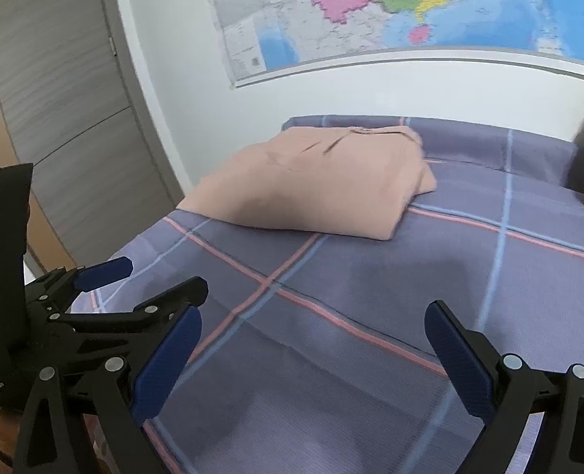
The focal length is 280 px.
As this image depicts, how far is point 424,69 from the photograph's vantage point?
30.6 cm

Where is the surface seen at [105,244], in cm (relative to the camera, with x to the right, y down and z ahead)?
(-91.4, 4.2, 115.1)

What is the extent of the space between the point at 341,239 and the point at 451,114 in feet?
0.816

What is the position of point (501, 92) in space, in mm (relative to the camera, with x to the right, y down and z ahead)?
(260, -181, 242)

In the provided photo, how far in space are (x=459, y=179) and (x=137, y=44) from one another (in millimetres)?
1410

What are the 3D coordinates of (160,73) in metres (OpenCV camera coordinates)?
(-0.574, -0.680, 0.946)

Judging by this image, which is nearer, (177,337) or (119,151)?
(177,337)

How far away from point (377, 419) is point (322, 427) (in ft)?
0.106

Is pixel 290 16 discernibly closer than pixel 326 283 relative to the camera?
No

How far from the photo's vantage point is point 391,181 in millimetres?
268

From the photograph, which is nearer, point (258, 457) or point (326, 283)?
point (258, 457)

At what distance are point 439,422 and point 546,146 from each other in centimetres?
33.5

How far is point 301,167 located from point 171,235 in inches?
8.07

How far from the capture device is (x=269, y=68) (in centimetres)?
52.1

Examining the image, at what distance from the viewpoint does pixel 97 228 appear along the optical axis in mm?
1103

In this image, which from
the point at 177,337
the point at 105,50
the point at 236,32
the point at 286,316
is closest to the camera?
the point at 177,337

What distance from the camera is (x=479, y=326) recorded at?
0.503 ft

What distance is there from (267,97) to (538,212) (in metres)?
0.570

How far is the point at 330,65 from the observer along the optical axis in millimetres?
416

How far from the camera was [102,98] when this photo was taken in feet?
3.125

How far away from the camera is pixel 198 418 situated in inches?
6.28

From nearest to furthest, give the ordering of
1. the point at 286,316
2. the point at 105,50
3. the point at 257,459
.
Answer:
1. the point at 257,459
2. the point at 286,316
3. the point at 105,50

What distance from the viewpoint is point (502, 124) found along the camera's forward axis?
0.876 ft
